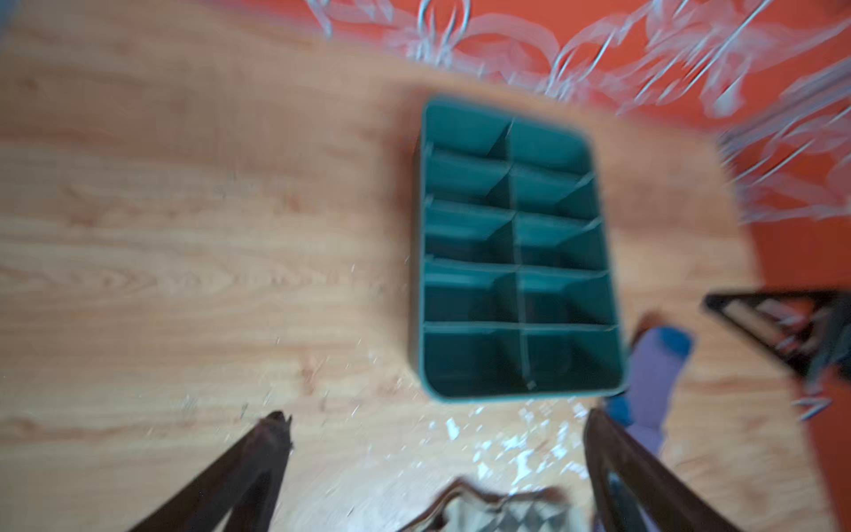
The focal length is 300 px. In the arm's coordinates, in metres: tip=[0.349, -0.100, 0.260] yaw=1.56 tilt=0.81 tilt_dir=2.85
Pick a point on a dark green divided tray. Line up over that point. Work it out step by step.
Dark green divided tray: pixel (515, 326)
Going straight down, the gripper lands at: (365, 378)
Gap right in the picture: about 0.150 m
Gap up in the picture: about 0.050 m
Picture right, in the arm's axes = (cos(yaw), sin(yaw)) = (cos(1.56), sin(1.56)) = (0.011, 1.000)
Picture up, in the arm's axes = (-sin(yaw), cos(yaw)) = (-1.000, 0.011)
Move = gap right * picture right + gap up * picture up = 0.150 * (0.011, 1.000) + 0.050 * (-1.000, 0.011) = (-0.048, 0.151) m
Target = tip + move = (0.349, -0.100) + (-0.048, 0.151) = (0.301, 0.051) m
Distance to move = sqrt((-0.048)^2 + 0.151^2) = 0.158 m
Already lined up (within 0.02 m)? 0.158 >= 0.02, so no
